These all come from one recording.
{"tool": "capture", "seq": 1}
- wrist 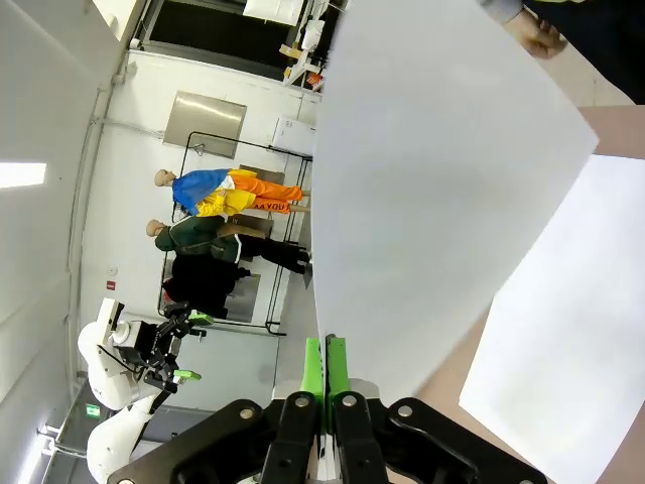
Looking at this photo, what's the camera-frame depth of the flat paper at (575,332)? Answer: Approx. 28 centimeters.
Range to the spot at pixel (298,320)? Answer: Approx. 387 centimeters.
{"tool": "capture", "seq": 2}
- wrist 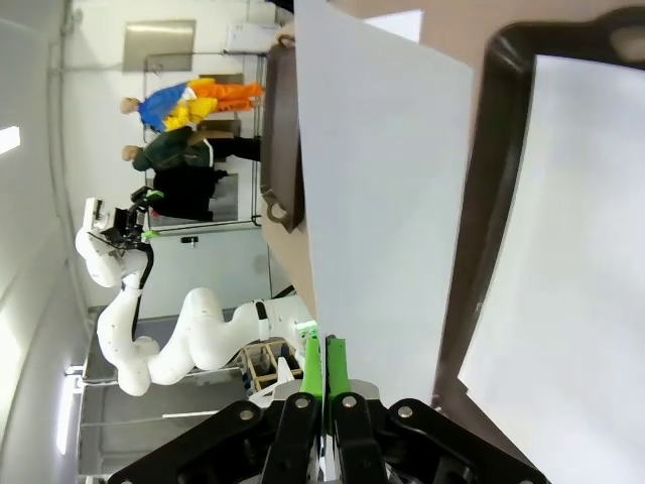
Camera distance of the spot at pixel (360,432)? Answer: Approx. 8 centimeters.
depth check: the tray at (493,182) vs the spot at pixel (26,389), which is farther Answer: The spot at pixel (26,389).
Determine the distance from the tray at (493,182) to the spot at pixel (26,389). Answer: Approx. 345 centimeters.
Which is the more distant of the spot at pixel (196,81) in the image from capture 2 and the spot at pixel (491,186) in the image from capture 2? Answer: The spot at pixel (196,81) in the image from capture 2.
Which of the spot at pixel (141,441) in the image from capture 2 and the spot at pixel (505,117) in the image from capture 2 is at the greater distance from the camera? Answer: The spot at pixel (141,441) in the image from capture 2.
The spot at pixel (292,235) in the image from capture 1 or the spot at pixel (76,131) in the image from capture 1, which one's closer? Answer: The spot at pixel (76,131) in the image from capture 1.
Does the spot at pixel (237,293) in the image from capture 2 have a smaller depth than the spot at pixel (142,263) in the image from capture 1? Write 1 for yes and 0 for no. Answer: 0
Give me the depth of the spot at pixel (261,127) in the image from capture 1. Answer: Approx. 399 centimeters.
